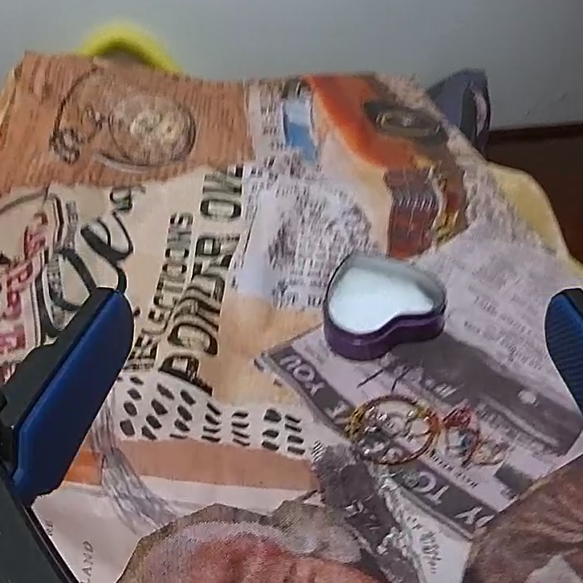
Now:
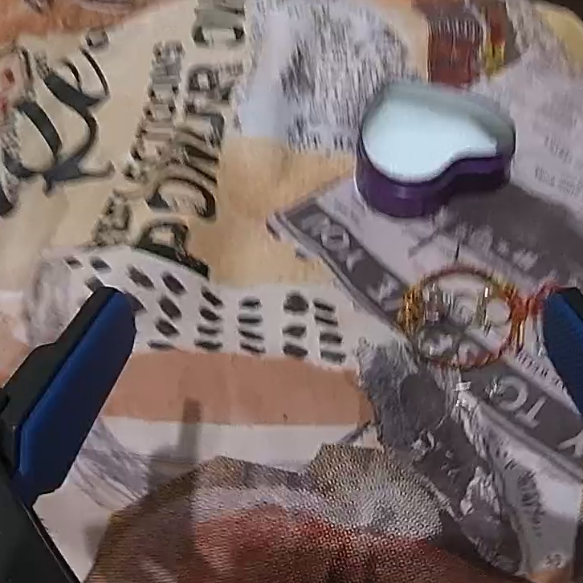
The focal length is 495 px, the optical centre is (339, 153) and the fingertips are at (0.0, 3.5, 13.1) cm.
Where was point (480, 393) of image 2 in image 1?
[400, 480]
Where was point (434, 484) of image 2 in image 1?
[358, 532]
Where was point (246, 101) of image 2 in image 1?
[241, 267]
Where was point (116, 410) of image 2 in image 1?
[148, 472]
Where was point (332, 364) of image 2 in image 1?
[295, 455]
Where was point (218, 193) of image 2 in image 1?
[219, 337]
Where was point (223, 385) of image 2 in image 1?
[220, 462]
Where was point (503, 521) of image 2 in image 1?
[408, 561]
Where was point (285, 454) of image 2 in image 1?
[259, 504]
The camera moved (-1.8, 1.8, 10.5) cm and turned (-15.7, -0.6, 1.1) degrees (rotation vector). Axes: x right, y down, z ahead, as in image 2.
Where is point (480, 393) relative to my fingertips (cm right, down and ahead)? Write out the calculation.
In image 1: (400, 480)
Lens distortion: too large to triangulate
Depth by eye: about 19.0 cm
Right of the camera: about 6.1 cm
Down from the camera: about 10.4 cm
Offset = (right, down, depth) - fingertips = (6.1, 10.4, 19.0) - (0.0, 3.5, 13.1) = (6.1, 6.9, 5.9) cm
Between the fingers? no
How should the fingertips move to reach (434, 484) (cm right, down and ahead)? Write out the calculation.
In image 1: (358, 532)
Lens distortion: too large to triangulate
Depth by eye: about 14.5 cm
Right of the camera: about 3.4 cm
Down from the camera: about 11.8 cm
Offset = (right, down, depth) - fingertips = (3.4, 11.8, 14.5) - (0.0, 3.5, 13.1) = (3.4, 8.3, 1.4) cm
Between the fingers? no
